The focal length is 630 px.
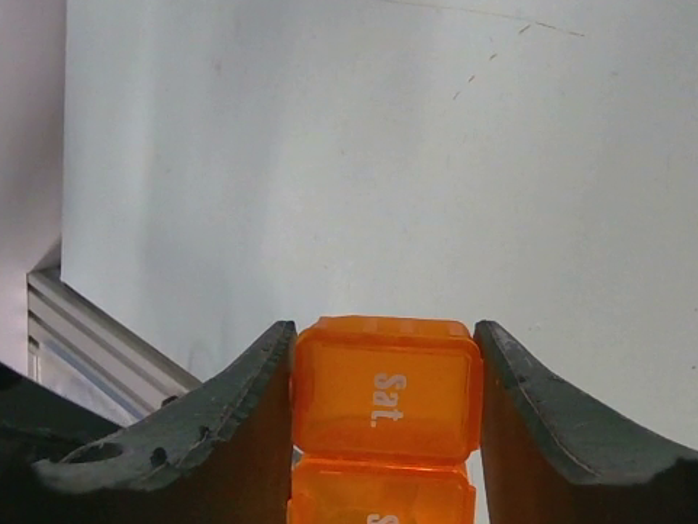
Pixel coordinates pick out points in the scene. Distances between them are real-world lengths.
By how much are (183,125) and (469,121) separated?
0.715 ft

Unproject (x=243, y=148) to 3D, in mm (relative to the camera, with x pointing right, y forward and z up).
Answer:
(-68, 410, 73)

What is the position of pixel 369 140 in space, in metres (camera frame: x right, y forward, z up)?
(0.012, 0.350, 0.068)

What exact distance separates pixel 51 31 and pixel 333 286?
1.115 feet

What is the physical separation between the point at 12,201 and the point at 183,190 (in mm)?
213

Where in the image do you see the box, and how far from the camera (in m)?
(386, 398), 0.136 m

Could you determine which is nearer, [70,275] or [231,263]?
[231,263]

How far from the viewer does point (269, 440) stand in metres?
0.11

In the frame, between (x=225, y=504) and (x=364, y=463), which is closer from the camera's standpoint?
(x=225, y=504)

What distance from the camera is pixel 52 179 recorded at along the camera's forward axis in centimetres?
58.6

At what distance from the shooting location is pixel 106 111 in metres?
0.49

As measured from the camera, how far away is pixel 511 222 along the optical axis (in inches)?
12.21

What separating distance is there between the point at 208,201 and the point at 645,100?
11.41 inches

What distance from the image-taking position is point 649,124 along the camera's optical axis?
0.26m

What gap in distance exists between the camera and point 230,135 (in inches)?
16.34

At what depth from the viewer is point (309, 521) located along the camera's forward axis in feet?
0.45

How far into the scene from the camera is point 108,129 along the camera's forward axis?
1.615 feet

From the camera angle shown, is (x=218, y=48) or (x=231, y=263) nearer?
(x=218, y=48)
